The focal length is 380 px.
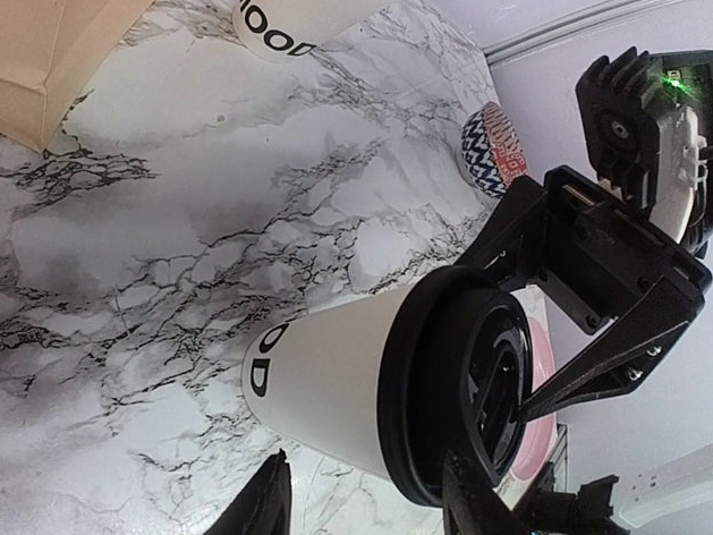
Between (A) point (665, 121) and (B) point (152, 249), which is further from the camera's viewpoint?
(B) point (152, 249)

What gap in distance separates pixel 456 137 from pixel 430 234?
15.4cm

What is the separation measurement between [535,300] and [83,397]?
55.2cm

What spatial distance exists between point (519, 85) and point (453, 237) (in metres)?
0.459

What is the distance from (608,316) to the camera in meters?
0.165

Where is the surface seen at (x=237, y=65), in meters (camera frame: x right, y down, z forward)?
(-0.077, -0.130, 0.215)

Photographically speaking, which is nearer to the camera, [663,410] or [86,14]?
[86,14]

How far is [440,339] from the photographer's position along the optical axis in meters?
0.109

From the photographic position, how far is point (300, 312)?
0.223 meters

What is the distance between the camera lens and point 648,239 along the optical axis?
13.4 centimetres

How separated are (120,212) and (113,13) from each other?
91 mm

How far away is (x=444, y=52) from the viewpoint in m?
0.458

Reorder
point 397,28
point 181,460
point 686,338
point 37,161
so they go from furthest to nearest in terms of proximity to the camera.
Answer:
point 686,338 → point 397,28 → point 181,460 → point 37,161

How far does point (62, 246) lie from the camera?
5.23 inches

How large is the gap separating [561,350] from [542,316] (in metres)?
0.132

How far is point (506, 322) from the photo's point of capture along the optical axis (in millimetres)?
123

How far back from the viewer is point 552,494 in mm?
429

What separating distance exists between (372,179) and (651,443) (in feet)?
2.203

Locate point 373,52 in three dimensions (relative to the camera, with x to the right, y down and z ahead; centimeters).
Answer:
(1.6, -20.7, 33.0)

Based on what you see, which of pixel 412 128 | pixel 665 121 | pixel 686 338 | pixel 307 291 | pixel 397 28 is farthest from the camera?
pixel 686 338

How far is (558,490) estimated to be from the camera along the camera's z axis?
55.0 centimetres

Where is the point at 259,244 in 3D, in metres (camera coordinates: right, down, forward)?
(-0.055, -0.013, 0.210)

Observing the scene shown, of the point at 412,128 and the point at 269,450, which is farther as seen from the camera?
the point at 412,128
